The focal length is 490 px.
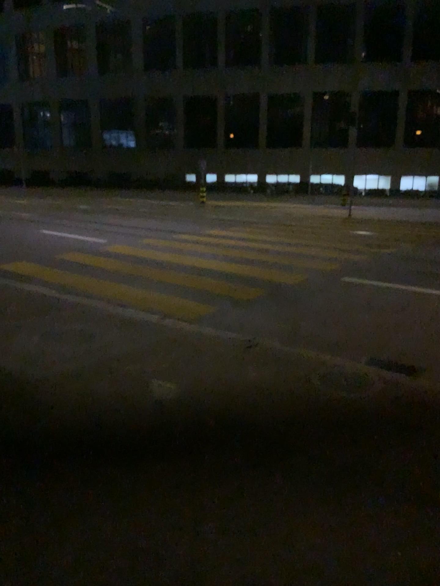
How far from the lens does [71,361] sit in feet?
13.1

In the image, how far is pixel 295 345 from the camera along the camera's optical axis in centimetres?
441

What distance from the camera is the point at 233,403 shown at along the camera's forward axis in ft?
10.8

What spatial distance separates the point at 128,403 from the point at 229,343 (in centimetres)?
137

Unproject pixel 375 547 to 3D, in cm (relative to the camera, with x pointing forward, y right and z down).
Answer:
(198, 63, 105)

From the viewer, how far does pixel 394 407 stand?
10.4 ft

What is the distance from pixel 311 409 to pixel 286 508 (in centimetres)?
101

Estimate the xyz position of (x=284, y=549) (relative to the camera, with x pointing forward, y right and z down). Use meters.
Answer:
(1.98, 0.26, 1.06)

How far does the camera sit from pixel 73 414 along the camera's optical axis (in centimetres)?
312

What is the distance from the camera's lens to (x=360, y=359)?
13.3 ft

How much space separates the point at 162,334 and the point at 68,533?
2.67 metres

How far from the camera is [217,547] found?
1.99 metres

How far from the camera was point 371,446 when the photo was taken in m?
2.71

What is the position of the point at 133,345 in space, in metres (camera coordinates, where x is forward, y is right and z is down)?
(4.37, -0.76, 0.52)

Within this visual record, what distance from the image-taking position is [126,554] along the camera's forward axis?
1.95 m
